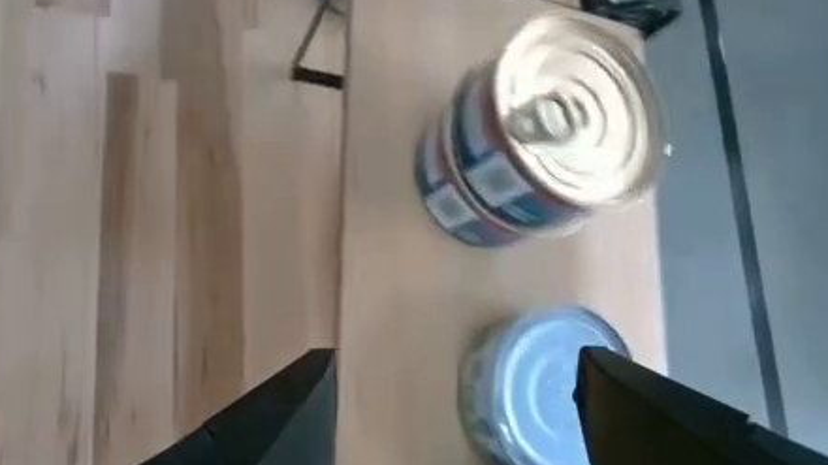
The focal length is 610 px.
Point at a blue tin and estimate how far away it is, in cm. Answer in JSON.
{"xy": [454, 208], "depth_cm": 28.7}
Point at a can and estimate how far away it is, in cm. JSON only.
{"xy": [520, 418], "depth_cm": 27.6}
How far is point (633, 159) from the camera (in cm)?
26.2
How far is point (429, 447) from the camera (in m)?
0.290
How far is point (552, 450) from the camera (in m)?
0.278
